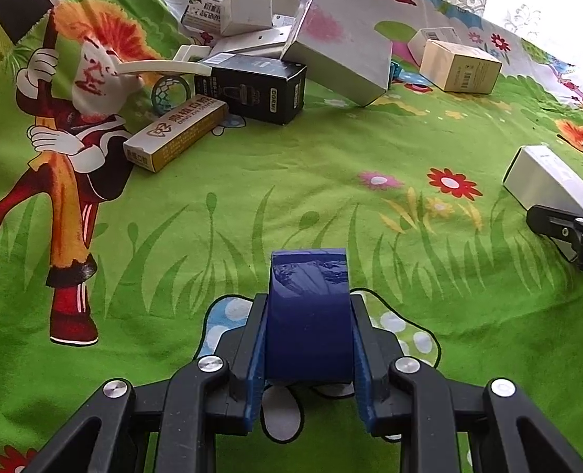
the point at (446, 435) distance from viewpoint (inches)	2.0
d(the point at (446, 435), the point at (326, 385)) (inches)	2.5
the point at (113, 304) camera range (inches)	5.2
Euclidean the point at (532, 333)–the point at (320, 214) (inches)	5.3
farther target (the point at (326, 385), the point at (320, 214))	point at (320, 214)
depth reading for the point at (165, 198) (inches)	7.0
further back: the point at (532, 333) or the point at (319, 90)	point at (319, 90)
